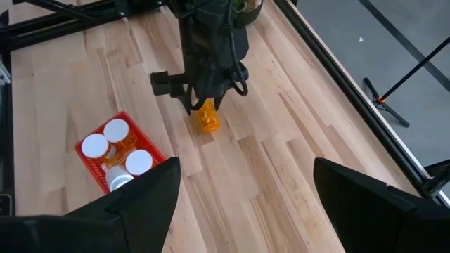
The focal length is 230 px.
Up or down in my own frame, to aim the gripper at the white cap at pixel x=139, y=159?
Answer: Down
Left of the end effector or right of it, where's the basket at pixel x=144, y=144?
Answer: Left
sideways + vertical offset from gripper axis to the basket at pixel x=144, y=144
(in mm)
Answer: Left 167 mm; down 122 mm
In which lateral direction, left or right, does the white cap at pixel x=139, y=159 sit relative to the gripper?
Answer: Left
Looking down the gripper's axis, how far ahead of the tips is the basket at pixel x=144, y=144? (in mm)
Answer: 288 mm
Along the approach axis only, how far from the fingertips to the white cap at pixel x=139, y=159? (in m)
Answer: 0.254 m
